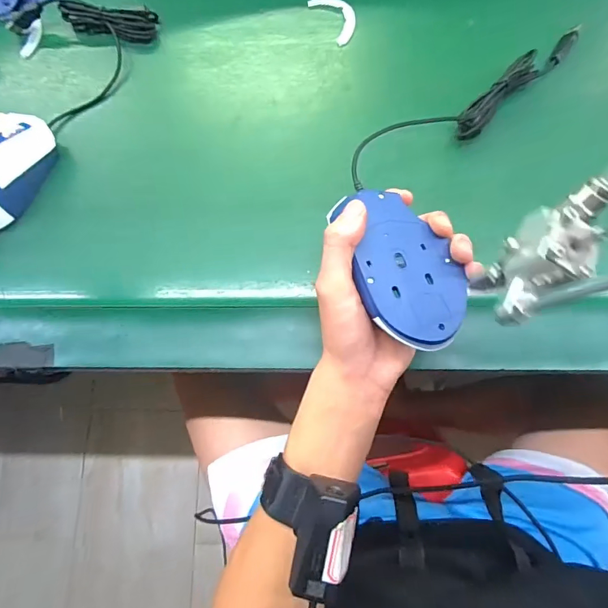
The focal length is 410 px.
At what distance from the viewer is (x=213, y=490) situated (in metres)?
0.50

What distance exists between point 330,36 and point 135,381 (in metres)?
0.97

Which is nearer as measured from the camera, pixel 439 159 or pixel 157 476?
pixel 439 159

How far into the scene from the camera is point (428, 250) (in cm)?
27.5

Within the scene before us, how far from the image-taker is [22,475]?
1.06 meters

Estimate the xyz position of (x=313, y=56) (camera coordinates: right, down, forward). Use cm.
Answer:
(0.9, -25.1, 40.9)

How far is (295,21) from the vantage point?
42.2cm

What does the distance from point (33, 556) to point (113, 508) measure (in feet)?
0.74

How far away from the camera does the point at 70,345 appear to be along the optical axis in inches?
13.49

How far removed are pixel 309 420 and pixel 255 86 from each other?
1.071 feet

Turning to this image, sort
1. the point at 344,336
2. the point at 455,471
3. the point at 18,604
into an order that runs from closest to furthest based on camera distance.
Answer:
the point at 344,336, the point at 455,471, the point at 18,604

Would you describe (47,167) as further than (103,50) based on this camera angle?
No

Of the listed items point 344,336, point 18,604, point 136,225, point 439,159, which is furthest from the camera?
point 18,604

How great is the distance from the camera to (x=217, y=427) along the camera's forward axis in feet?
1.80

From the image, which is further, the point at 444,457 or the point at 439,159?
the point at 444,457

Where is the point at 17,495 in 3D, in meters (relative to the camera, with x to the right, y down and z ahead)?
(-0.740, 0.495, 1.053)

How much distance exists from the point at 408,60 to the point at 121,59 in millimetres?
303

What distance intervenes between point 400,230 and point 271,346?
0.14m

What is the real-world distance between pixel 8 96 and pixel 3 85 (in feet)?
0.06

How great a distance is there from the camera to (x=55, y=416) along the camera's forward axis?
1.12 m

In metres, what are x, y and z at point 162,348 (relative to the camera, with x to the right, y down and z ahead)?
(-0.118, 0.037, 0.338)

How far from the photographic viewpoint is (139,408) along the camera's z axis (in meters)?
1.10

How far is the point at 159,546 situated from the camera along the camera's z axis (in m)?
1.06
